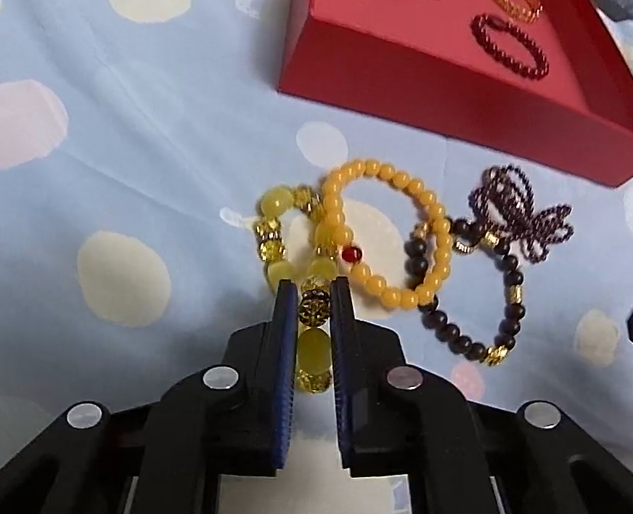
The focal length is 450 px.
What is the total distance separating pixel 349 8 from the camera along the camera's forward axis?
0.23m

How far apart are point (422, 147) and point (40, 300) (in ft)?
0.59

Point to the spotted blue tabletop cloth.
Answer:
(22, 154)

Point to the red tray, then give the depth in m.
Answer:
[457,100], 0.190 m

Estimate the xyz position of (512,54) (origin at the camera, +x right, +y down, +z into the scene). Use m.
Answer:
(0.142, -0.140, 0.274)

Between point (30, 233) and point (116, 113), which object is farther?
point (116, 113)

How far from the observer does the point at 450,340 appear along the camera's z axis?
0.18 m

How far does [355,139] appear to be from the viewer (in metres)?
0.20

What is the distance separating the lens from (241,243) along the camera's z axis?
164 mm

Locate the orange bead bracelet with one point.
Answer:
(388, 238)

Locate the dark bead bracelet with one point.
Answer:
(464, 307)

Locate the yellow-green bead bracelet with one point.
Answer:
(290, 256)

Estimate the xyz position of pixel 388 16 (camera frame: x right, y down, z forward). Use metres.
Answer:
(0.045, -0.145, 0.241)

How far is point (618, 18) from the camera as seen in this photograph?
1.390ft

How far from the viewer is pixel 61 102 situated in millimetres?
156

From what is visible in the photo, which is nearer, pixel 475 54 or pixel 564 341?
pixel 564 341

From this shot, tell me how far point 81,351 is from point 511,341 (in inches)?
6.68

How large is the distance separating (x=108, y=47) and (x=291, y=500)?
20.0cm

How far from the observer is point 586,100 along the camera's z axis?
0.28 meters

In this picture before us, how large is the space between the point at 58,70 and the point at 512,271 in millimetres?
227

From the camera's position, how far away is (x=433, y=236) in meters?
0.19

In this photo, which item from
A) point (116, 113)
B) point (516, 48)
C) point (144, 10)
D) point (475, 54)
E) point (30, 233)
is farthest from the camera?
point (516, 48)
